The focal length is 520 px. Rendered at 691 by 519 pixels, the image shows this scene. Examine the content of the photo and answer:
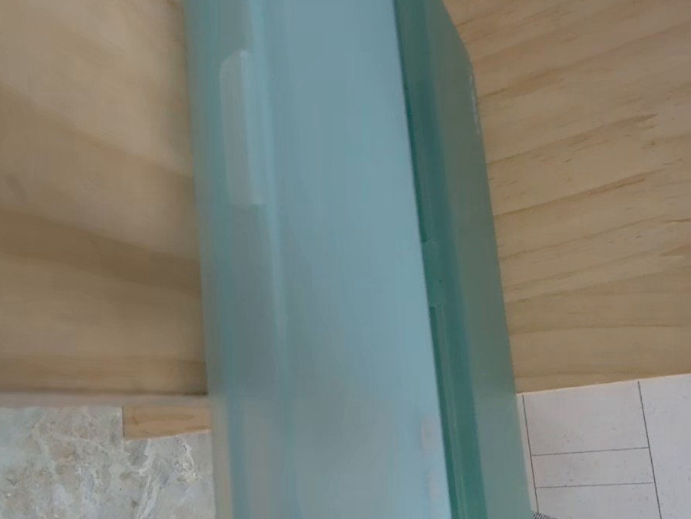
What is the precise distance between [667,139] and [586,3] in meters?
0.062

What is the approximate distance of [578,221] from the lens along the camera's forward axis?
201 millimetres

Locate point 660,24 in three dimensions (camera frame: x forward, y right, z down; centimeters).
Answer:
(20.2, 11.6, -7.8)

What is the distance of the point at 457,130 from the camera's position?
0.609 feet

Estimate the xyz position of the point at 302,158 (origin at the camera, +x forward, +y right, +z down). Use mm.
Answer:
(100, -8, -17)

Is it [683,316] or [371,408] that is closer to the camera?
[371,408]

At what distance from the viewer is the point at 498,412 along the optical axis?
169 mm

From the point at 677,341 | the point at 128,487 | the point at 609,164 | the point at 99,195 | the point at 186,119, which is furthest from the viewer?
the point at 128,487

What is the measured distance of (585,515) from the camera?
57.4 cm

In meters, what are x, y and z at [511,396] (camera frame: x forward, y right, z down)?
(0.191, 0.064, 0.050)

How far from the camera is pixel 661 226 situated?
7.37 inches

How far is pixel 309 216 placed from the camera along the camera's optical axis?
0.097 metres

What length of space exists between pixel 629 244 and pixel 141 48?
0.172m

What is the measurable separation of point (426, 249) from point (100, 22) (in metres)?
0.101

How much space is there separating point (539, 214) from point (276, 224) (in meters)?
0.150

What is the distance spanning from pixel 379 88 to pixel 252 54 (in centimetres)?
5.5

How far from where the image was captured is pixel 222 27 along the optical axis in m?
0.099

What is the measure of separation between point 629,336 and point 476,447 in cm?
8.1

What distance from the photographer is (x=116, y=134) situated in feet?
0.274

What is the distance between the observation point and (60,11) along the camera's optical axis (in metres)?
0.080

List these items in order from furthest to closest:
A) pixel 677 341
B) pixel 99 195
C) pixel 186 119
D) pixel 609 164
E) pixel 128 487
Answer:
pixel 128 487 → pixel 609 164 → pixel 677 341 → pixel 186 119 → pixel 99 195

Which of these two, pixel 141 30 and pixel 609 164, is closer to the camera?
pixel 141 30
